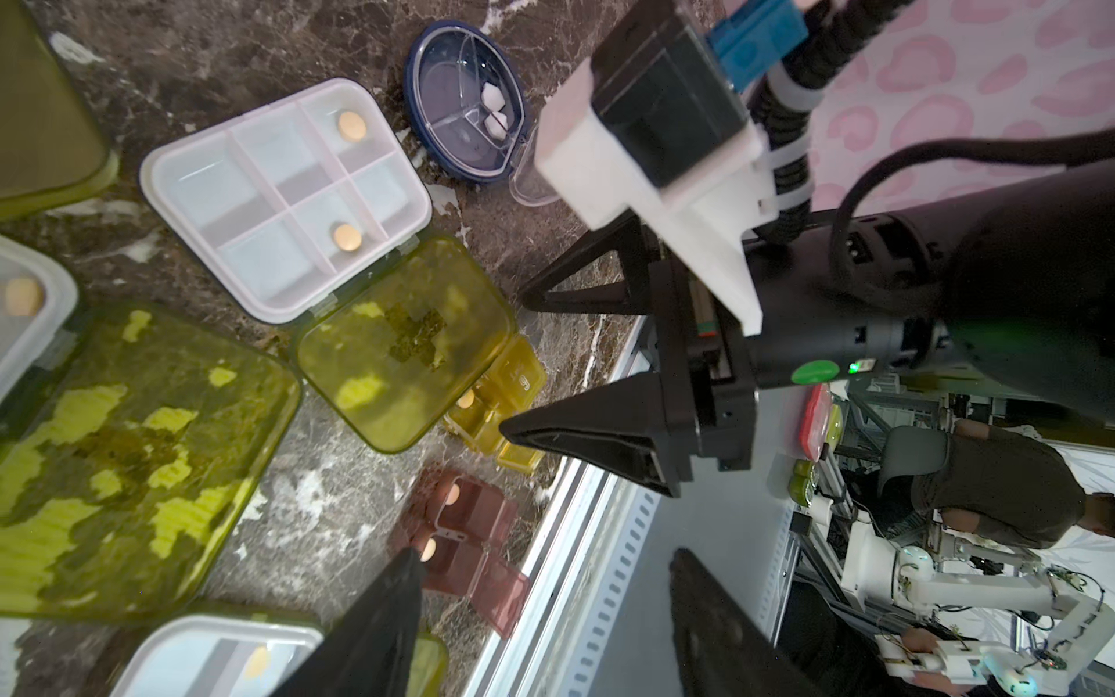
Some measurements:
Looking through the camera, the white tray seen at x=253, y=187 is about 149 millimetres away.
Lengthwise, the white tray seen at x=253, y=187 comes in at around 93 millimetres.
